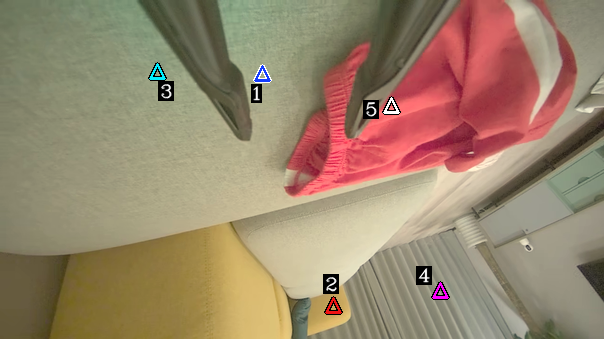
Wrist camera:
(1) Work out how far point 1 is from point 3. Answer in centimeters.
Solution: about 6.5 centimetres
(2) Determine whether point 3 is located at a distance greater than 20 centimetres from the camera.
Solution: no
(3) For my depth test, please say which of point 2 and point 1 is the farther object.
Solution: point 2
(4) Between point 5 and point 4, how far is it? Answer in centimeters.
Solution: about 413.3 centimetres
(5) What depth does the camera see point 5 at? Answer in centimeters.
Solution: about 15.9 centimetres
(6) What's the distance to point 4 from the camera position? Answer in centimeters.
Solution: about 322.9 centimetres
